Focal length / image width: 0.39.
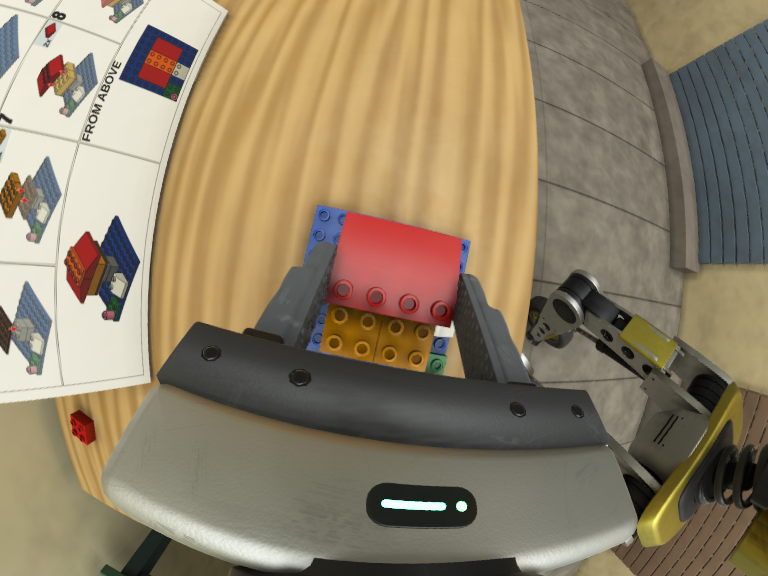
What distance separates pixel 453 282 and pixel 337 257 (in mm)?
59

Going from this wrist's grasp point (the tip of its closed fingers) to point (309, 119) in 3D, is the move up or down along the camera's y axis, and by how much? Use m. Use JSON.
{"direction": "up", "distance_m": 0.141}

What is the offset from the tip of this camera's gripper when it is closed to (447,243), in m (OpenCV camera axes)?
(0.028, -0.017, 0.002)

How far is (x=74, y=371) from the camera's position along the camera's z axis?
0.481 feet

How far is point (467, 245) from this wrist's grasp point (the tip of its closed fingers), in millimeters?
109

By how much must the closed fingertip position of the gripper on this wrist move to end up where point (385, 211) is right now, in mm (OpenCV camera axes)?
(-5, -55, 84)

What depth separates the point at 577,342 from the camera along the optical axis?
3.455 ft

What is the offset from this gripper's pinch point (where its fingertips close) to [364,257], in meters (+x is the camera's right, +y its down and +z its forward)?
(-0.016, -0.008, -0.007)

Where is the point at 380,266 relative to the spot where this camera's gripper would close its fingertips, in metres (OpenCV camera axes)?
(-0.008, -0.004, -0.007)

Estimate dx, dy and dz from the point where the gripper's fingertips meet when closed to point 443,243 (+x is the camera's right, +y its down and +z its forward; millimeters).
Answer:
(25, -17, 2)

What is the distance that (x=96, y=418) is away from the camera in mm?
219

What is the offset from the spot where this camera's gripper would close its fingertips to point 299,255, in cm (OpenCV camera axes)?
(-7.4, -1.9, 8.0)

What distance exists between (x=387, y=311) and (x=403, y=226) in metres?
0.05

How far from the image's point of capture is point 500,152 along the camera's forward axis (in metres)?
0.24

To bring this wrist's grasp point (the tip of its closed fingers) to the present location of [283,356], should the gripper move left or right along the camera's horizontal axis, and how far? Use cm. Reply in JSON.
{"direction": "left", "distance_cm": 2.8}

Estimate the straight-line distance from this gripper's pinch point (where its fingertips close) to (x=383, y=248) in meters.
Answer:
0.01

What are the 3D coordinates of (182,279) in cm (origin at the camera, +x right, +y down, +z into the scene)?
(-18.0, -0.8, 22.5)

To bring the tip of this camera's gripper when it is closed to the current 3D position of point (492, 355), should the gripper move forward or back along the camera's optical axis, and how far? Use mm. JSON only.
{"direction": "back", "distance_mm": 54}

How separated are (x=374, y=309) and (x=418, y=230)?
4.8cm

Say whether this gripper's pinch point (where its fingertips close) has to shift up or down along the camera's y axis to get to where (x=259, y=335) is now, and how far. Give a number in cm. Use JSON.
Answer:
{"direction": "down", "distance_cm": 2.0}
